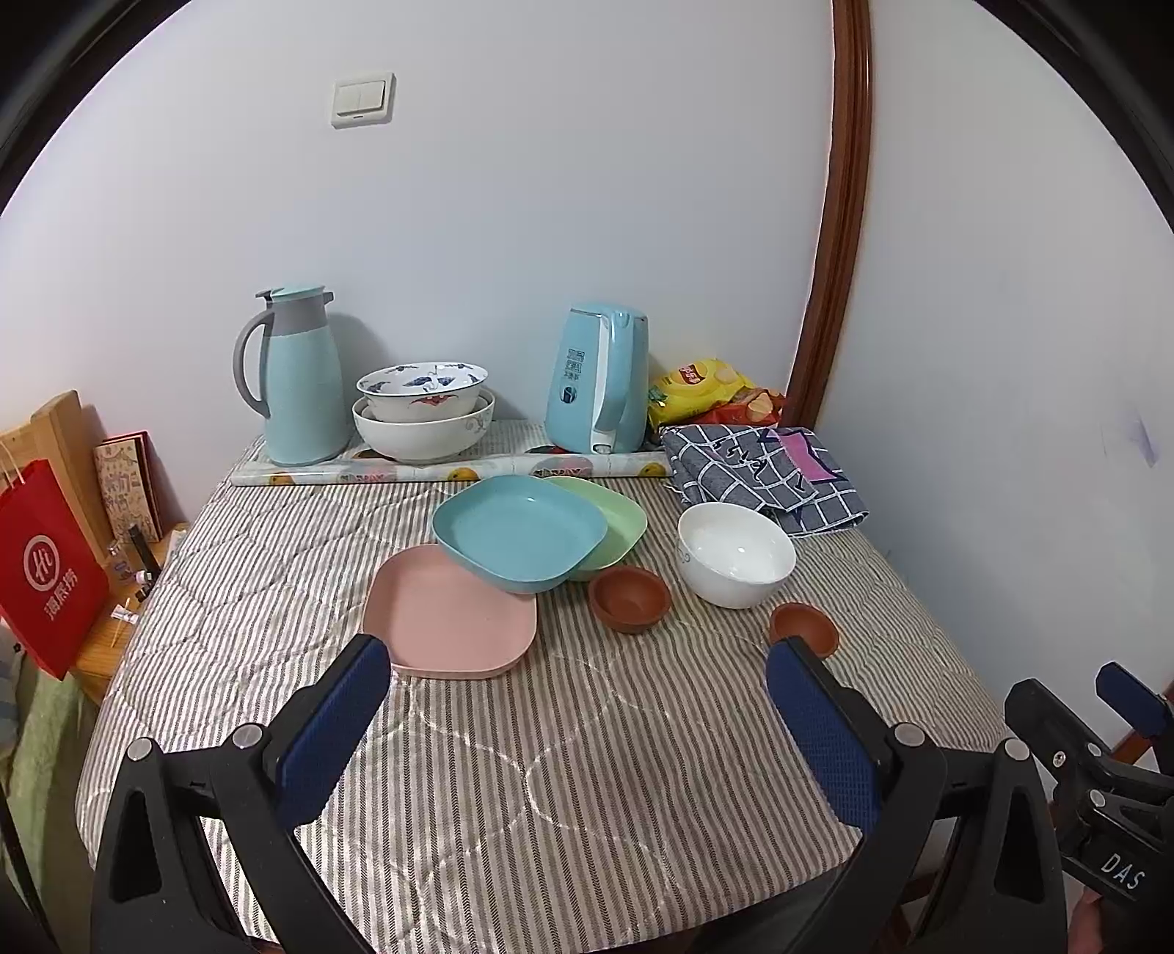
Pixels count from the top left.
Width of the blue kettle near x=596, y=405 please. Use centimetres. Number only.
13.0

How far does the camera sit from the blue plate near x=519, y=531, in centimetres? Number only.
42.4

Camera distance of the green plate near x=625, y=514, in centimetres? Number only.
49.6

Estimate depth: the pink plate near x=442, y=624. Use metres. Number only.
0.363

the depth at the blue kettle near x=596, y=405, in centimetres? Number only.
57.2

